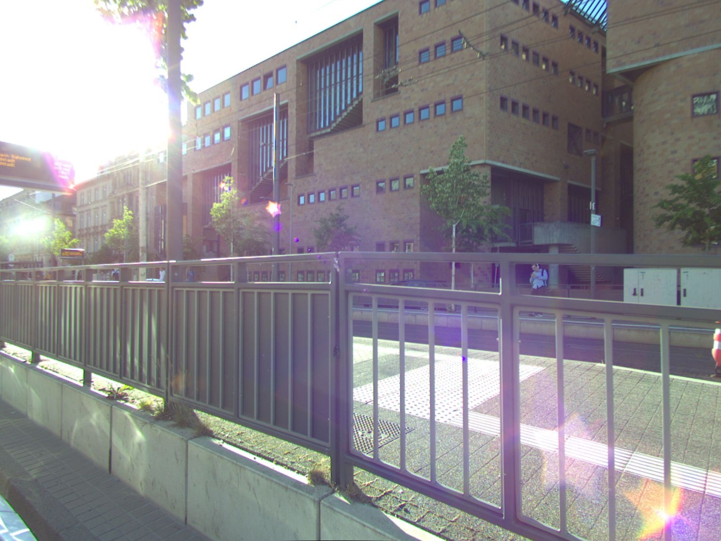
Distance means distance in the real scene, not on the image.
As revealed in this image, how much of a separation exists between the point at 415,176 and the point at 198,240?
78.2 feet

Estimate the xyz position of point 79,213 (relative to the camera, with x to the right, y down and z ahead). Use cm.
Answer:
(-4522, -884, 7019)

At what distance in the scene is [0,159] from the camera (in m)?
8.00

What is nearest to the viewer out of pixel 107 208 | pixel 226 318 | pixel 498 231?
pixel 226 318

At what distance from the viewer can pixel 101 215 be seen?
212 ft

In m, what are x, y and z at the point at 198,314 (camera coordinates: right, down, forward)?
(-6.31, 1.68, 17.30)

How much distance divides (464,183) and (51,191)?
11.2m

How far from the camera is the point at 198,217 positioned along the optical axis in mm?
49696

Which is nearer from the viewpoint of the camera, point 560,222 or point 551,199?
point 560,222

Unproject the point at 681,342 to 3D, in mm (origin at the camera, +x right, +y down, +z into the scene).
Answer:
(6401, 1399, 9291)

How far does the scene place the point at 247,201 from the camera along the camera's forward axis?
44.8 metres

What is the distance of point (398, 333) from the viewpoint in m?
11.4

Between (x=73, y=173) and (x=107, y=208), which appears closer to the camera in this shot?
(x=73, y=173)

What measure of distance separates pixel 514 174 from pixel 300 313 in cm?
2087

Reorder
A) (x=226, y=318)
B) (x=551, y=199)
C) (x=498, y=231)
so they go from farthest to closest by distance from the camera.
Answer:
1. (x=551, y=199)
2. (x=498, y=231)
3. (x=226, y=318)

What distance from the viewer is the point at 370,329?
12.2 m

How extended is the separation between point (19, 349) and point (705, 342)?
11.5 metres

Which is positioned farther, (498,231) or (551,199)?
(551,199)

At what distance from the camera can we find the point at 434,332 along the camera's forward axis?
11896 millimetres

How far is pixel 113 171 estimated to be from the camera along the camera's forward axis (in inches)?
2404

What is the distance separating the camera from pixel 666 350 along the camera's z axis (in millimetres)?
8840

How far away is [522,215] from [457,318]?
27.1 meters

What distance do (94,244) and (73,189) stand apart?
220ft
